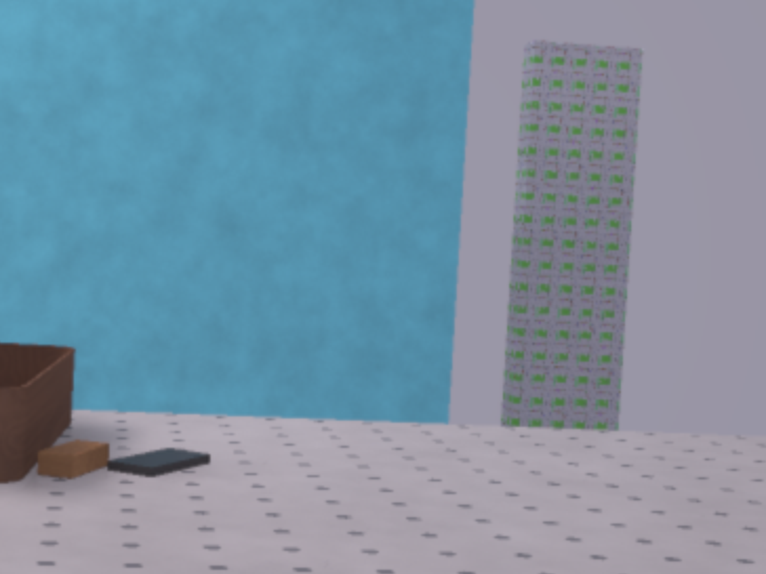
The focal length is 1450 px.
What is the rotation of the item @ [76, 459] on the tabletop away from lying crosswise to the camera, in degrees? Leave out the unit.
76
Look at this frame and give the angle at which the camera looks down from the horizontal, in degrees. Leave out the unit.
3
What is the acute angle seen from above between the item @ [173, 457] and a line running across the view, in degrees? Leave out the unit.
65
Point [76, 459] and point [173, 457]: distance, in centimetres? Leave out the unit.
8
